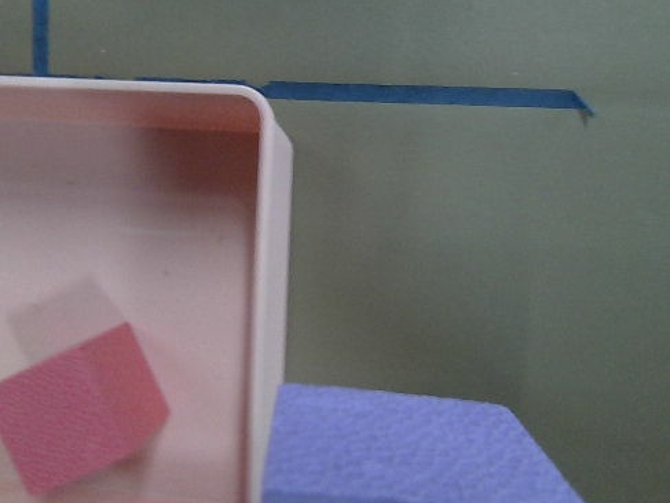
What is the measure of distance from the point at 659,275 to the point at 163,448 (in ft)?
0.994

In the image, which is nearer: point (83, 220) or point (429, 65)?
point (429, 65)

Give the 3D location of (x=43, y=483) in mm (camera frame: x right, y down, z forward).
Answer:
(-151, 120, 330)

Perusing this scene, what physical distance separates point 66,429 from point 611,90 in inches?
13.29

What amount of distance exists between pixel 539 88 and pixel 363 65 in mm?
97

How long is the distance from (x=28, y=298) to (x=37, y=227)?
4.5 cm

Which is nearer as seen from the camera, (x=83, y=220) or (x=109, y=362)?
(x=109, y=362)

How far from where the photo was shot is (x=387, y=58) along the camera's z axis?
35.3cm

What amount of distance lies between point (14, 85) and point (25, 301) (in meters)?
0.161

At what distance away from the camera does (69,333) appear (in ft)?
1.268

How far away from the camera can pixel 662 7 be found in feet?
1.098

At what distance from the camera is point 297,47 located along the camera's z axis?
0.358 metres

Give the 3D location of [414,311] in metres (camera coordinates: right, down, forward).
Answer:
(0.046, 0.034, 0.365)

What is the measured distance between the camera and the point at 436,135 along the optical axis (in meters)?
0.354

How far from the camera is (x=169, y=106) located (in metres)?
0.303

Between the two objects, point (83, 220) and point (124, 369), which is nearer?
point (124, 369)

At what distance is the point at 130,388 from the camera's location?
0.349 meters

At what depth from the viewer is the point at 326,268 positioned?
368 millimetres

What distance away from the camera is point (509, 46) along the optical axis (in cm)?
34.5

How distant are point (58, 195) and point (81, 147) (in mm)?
32

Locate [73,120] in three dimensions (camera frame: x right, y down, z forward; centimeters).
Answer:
(-15.2, -7.6, 36.7)
